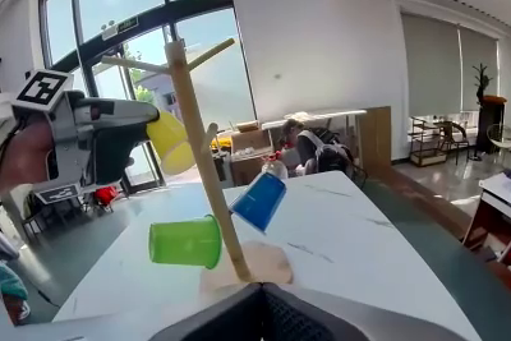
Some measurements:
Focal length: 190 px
Question: Width of the blue cup at (265, 193) greater than 30 mm? Yes or no?
Answer: yes

Question: Ranking the blue cup at (265, 193) and the green cup at (193, 242) by distance from the camera, which comes out farther?
Answer: the blue cup

Question: Checking: how far is the yellow cup at (167, 134) from my camera right now?
Answer: approximately 241 mm

Question: What's the spatial distance between the green cup at (193, 242) and the yellow cup at (167, 134)?
Answer: approximately 146 mm

Question: What would the blue cup at (265, 193) measure tip to tip?
Answer: approximately 75 mm

